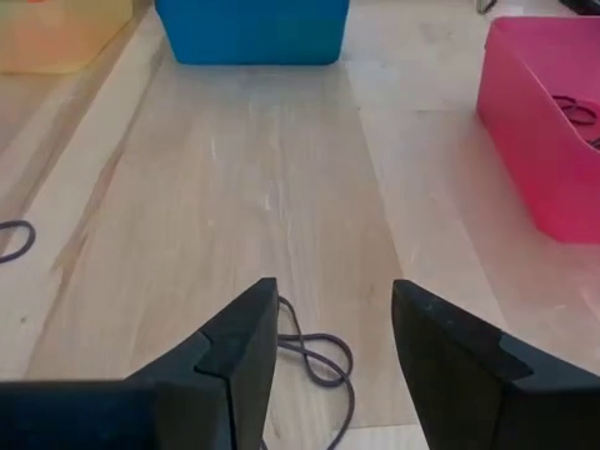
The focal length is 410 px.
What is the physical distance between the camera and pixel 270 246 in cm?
24.3

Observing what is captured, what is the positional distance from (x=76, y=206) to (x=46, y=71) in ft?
0.716

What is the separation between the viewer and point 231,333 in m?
0.073

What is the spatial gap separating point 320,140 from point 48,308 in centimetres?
21.4

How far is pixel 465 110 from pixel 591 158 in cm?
15.9

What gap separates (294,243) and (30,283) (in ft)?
0.495

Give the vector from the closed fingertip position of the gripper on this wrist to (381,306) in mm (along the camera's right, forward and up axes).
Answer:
(33, 104, -24)

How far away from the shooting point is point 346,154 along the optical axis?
1.001 ft

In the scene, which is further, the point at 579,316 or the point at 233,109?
the point at 233,109

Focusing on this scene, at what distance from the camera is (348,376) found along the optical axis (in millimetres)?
187

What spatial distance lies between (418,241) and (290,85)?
210 mm

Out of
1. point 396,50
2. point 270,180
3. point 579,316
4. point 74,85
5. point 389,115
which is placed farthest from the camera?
point 396,50

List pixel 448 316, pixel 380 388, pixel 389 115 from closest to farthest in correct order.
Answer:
pixel 448 316 → pixel 380 388 → pixel 389 115

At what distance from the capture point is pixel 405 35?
1.513 feet

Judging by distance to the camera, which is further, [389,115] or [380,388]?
[389,115]

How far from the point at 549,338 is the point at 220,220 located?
0.194 meters

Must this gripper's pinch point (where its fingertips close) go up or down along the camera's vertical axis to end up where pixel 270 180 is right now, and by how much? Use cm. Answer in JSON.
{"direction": "up", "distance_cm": 5.0}

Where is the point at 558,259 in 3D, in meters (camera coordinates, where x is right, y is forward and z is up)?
(0.151, 0.235, -0.020)

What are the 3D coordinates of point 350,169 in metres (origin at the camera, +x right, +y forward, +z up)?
(0.037, 0.293, 0.040)

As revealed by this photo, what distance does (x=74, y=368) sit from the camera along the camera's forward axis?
0.627 feet

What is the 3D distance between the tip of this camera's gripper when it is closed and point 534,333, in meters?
0.147

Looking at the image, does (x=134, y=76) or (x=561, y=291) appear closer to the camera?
(x=561, y=291)

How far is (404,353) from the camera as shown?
0.095 m

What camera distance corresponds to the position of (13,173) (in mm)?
293

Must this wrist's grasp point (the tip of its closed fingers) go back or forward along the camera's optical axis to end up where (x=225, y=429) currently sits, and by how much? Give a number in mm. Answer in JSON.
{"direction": "back", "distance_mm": 50}

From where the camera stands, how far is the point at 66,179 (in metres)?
0.287

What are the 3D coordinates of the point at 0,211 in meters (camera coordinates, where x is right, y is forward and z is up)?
(-0.198, 0.265, 0.009)
